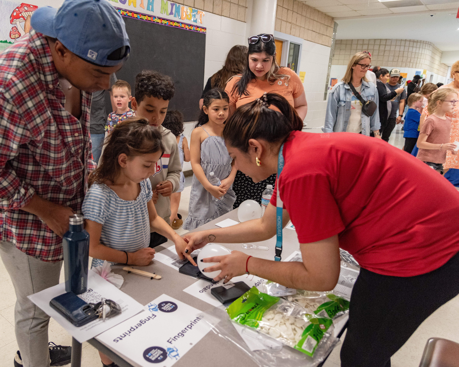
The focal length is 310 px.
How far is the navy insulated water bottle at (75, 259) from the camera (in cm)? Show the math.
Edge pixels: (75, 214), (75, 294)
Real size ≈ 24.6 cm
Size in pixels = 294 − 214 = 80 px
Distance = focal length × real size / size in pixels = 310 × 24.6 / 80 = 95.3 cm
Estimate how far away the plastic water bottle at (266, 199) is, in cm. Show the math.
Edge pixels: (272, 185), (261, 214)
Real size ≈ 18.1 cm
Size in pixels = √((272 − 261)² + (214 − 185)²) = 31 px
Distance = focal length × real size / size in pixels = 310 × 18.1 / 31 = 181.0 cm
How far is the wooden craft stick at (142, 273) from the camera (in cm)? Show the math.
Edge pixels: (123, 267), (160, 278)
Real size ≈ 14.3 cm
Size in pixels = √((160 − 123)² + (278 − 267)²) = 39 px
Distance = focal length × real size / size in pixels = 310 × 14.3 / 39 = 113.7 cm
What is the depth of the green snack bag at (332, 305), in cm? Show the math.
Edge pixels: (313, 311), (349, 302)
Real size ≈ 11.8 cm
Size in pixels = √((349 − 313)² + (311 − 302)²) = 37 px
Distance = focal length × real size / size in pixels = 310 × 11.8 / 37 = 98.9 cm
